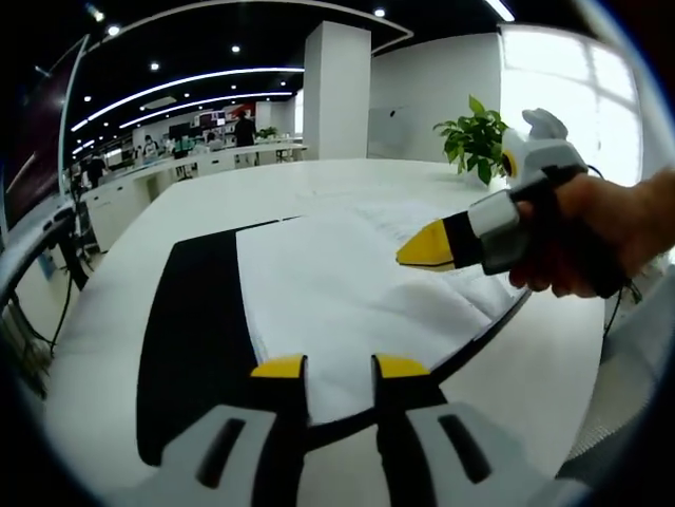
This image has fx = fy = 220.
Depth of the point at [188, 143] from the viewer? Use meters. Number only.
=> 3.794
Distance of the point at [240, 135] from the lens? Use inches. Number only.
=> 141.0
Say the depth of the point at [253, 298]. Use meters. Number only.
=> 0.194
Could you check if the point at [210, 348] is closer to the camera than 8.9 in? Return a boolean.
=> true
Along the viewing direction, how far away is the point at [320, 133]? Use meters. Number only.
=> 2.469
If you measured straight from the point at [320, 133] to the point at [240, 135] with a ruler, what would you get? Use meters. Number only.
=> 2.172
